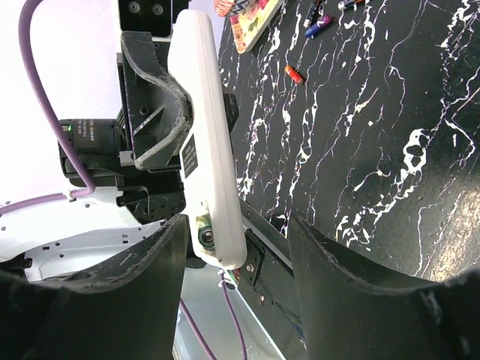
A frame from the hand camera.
How much more forward travel do the fingers need to be level with the reddish battery near (297, 78) (centimeters)? Tell me briefly.
Looks like 31.6 cm.

is the reddish battery near (297, 78) on the gripper's right side
Answer yes or no.
Yes.

